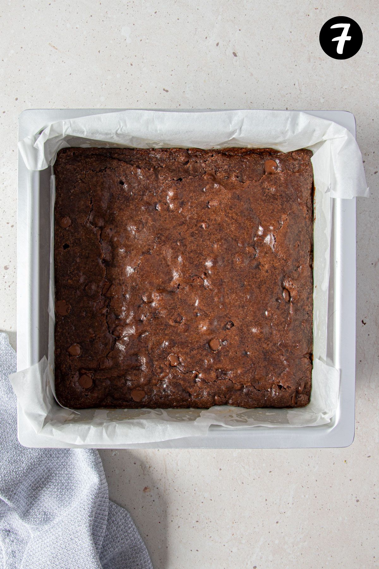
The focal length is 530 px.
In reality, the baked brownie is 217 mm wide.
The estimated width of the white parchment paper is 248 mm.
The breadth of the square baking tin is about 254 mm.
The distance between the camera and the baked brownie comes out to 408 mm.
